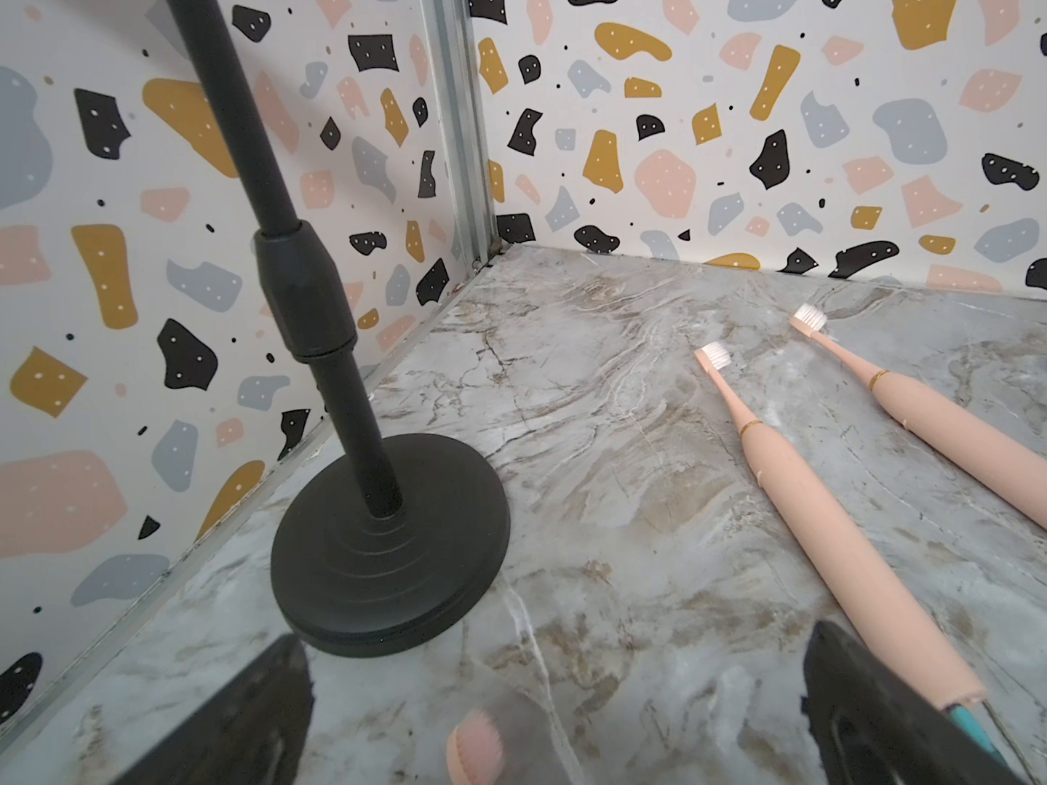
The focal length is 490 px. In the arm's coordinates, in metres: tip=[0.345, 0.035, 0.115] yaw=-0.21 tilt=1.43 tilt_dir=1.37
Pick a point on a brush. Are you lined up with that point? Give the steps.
Brush: pixel (473, 743)
Spot straight below the gripper: below the picture
Error right in the picture ≈ -0.034 m
Error up in the picture ≈ 0.025 m
Picture right, in the arm's axes = (cos(yaw), sin(yaw)) = (cos(-0.21), sin(-0.21)) = (0.978, -0.208)
Picture up, in the arm's axes = (-sin(yaw), cos(yaw)) = (0.208, 0.978)
Move = error right * picture right + error up * picture up = -0.034 * (0.978, -0.208) + 0.025 * (0.208, 0.978) = (-0.028, 0.032) m
Goal = tip + move = (0.345, 0.035) + (-0.028, 0.032) = (0.317, 0.067) m
Length of the move = sqrt((-0.028)^2 + 0.032^2) = 0.043 m
Lined up (within 0.02 m)? 0.043 >= 0.02, so no
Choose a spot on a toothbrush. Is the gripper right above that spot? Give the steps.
Toothbrush: pixel (890, 619)
Spot straight below the gripper: below the picture
Error right in the picture ≈ 0.122 m
Error up in the picture ≈ 0.054 m
Picture right, in the arm's axes = (cos(yaw), sin(yaw)) = (cos(-0.21), sin(-0.21)) = (0.978, -0.208)
Picture up, in the arm's axes = (-sin(yaw), cos(yaw)) = (0.208, 0.978)
Move = error right * picture right + error up * picture up = 0.122 * (0.978, -0.208) + 0.054 * (0.208, 0.978) = (0.131, 0.027) m
Goal = tip + move = (0.345, 0.035) + (0.131, 0.027) = (0.476, 0.062) m
Length of the move = sqrt(0.131^2 + 0.027^2) = 0.134 m
Lined up (within 0.02 m)? 0.134 >= 0.02, so no
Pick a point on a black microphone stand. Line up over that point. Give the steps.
Black microphone stand: pixel (391, 543)
Spot straight below the gripper: below the picture
Error right in the picture ≈ -0.078 m
Error up in the picture ≈ 0.095 m
Picture right, in the arm's axes = (cos(yaw), sin(yaw)) = (cos(-0.21), sin(-0.21)) = (0.978, -0.208)
Picture up, in the arm's axes = (-sin(yaw), cos(yaw)) = (0.208, 0.978)
Move = error right * picture right + error up * picture up = -0.078 * (0.978, -0.208) + 0.095 * (0.208, 0.978) = (-0.057, 0.109) m
Goal = tip + move = (0.345, 0.035) + (-0.057, 0.109) = (0.288, 0.144) m
Length of the move = sqrt((-0.057)^2 + 0.109^2) = 0.123 m
Lined up before the move (within 0.02 m)? 0.123 >= 0.02, so no
